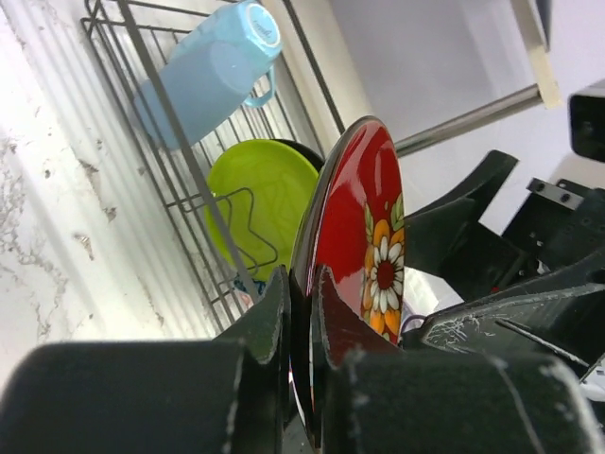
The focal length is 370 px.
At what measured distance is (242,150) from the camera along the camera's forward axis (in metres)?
0.375

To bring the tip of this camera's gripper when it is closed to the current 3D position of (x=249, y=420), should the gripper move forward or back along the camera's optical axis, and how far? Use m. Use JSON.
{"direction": "back", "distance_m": 0.106}

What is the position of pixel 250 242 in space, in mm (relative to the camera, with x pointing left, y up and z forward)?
(61, -15, 394)

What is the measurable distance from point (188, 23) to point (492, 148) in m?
0.538

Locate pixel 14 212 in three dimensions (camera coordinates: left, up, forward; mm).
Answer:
(231, 13, 289)

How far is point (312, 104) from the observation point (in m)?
0.553

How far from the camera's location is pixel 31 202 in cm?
29.9

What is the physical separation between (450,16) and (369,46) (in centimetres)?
14.9

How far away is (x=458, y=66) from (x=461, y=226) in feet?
1.657

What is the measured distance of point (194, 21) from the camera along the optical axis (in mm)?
493

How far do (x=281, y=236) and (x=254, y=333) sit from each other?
297 mm

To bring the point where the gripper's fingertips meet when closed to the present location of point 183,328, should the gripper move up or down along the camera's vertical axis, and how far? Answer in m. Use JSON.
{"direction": "down", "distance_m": 0.083}

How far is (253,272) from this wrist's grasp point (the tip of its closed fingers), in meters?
0.262

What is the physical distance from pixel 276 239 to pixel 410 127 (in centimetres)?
46.6

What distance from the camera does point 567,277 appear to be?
16.9 cm

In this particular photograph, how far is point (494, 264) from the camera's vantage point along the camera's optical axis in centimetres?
24.4

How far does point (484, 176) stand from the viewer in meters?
0.256

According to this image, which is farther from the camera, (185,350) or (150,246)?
(150,246)

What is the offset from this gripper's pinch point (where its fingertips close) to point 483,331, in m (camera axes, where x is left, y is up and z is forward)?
(-0.083, -0.029, 0.021)

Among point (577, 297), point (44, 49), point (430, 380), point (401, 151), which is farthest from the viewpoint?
point (401, 151)

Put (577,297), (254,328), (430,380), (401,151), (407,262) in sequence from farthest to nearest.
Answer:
(401,151)
(407,262)
(577,297)
(254,328)
(430,380)

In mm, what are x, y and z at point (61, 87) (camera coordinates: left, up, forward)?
(228, 131, 340)

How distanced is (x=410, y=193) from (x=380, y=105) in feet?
0.619

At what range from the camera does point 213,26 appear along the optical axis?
0.366m

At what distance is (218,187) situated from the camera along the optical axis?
392 mm

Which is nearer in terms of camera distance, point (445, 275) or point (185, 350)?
point (185, 350)
